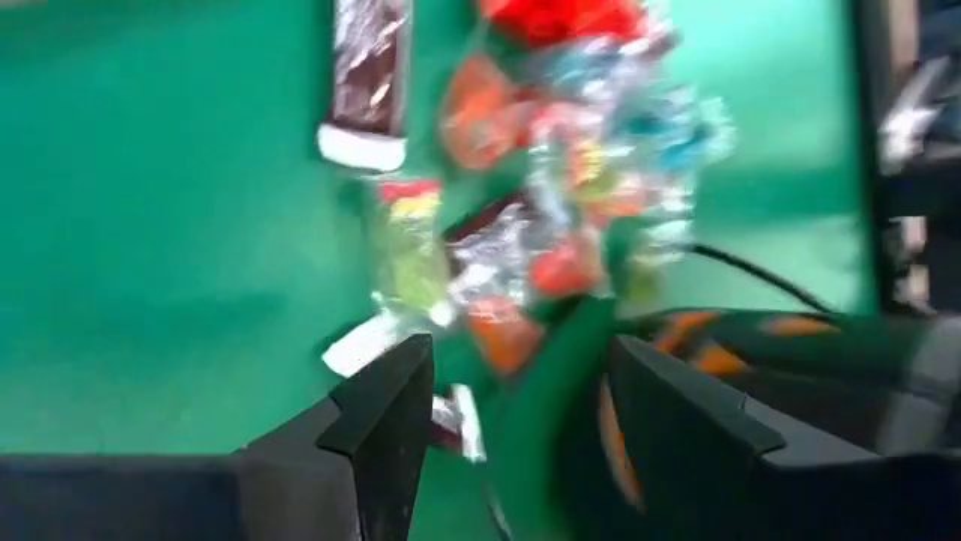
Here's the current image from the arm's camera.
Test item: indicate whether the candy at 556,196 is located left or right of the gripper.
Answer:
right
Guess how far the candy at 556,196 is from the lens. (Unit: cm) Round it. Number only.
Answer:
20
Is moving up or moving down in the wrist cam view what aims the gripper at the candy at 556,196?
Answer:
up
